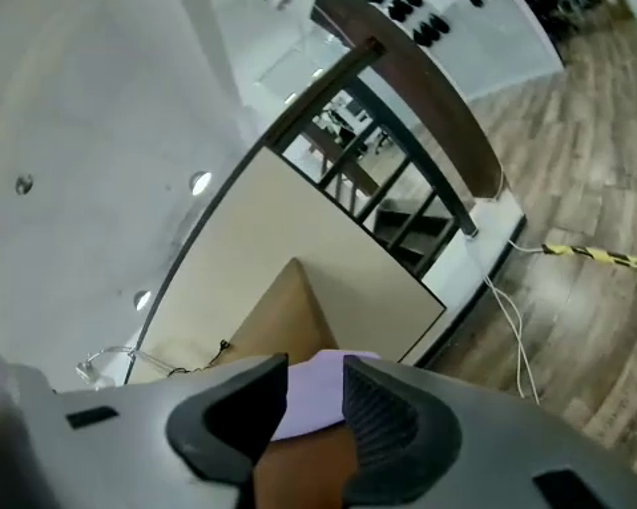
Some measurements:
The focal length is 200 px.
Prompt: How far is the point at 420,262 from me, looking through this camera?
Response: 78.6 cm

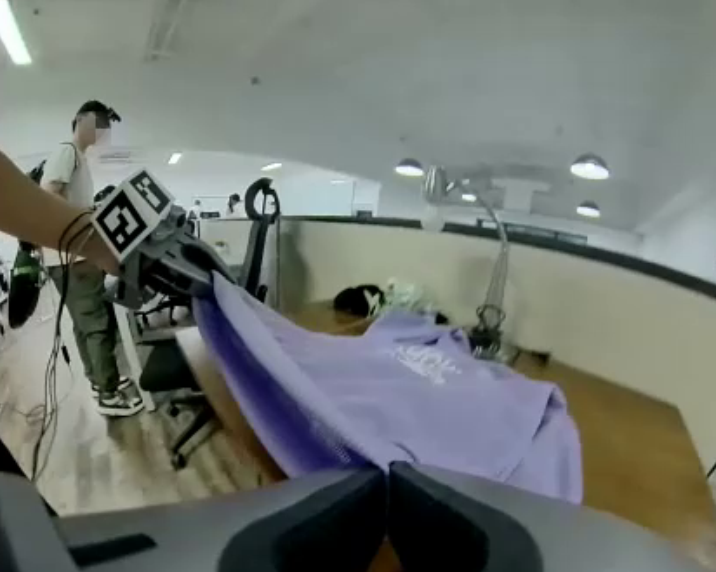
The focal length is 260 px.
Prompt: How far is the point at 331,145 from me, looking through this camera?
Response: 484.6 cm

